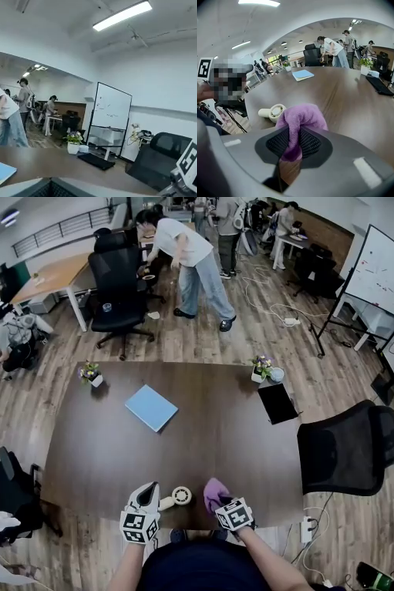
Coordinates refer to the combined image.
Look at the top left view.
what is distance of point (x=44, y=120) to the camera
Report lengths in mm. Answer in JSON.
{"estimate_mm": 4412}
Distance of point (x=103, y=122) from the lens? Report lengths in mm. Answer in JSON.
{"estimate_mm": 2650}
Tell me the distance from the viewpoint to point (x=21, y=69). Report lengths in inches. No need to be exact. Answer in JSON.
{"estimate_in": 177}
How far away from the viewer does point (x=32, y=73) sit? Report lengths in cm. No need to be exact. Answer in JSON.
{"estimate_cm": 488}
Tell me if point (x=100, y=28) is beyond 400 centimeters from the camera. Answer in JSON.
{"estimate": false}
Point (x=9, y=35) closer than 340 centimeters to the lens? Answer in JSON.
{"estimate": true}
